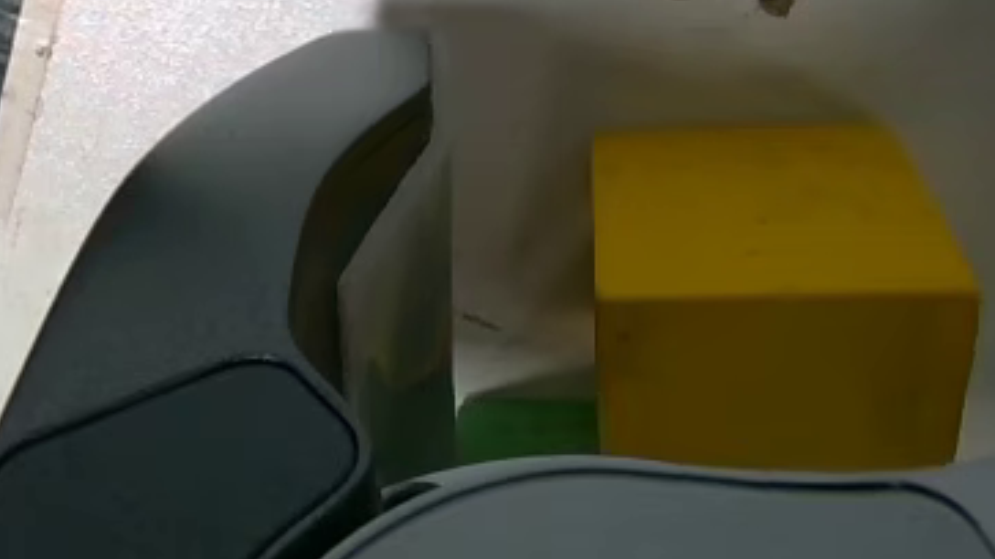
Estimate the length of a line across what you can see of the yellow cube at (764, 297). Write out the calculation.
True size ≈ 3.9 cm
Edges: (596, 297), (979, 297)
Size in pixels = 979 - 596 = 383 px
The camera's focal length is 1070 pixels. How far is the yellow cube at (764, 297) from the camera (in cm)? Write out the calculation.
Distance = focal length × true size / size in pixels = 1070 × 3.9 / 383 = 10.9 cm
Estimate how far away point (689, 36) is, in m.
0.138
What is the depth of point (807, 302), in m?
0.110
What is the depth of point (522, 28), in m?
0.141
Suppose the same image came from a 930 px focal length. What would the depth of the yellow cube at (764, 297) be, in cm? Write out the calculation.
Distance = focal length × true size / size in pixels = 930 × 3.9 / 383 = 9.5 cm
